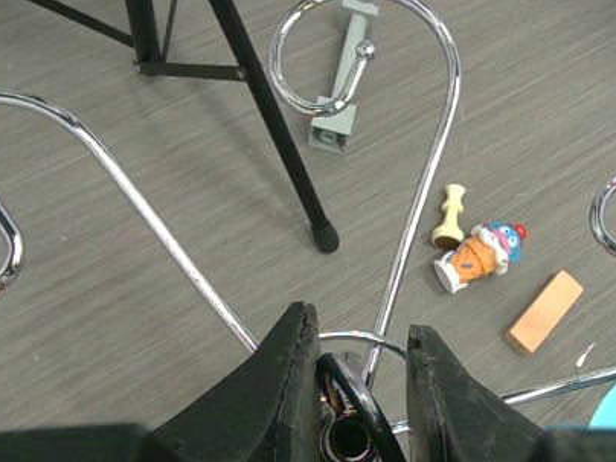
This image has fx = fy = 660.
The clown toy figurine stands 3.7 cm high.
